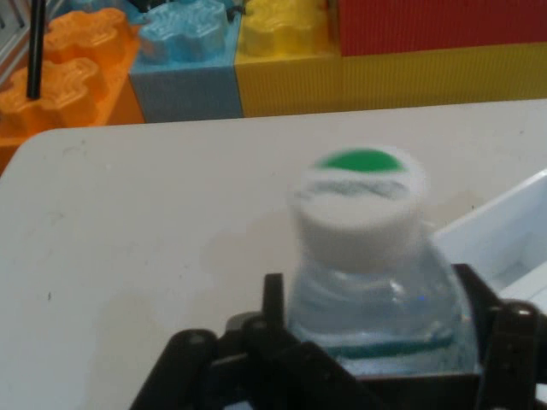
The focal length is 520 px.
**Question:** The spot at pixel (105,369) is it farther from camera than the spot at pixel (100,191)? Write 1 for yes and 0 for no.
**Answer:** 0

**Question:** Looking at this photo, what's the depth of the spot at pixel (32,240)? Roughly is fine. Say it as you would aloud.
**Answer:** thirty-eight centimetres

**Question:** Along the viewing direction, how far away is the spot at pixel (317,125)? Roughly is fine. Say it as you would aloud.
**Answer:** forty-five centimetres

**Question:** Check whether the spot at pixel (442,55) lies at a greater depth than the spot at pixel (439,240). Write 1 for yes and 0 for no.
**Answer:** 1

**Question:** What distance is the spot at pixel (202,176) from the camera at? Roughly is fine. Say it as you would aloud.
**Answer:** forty-two centimetres

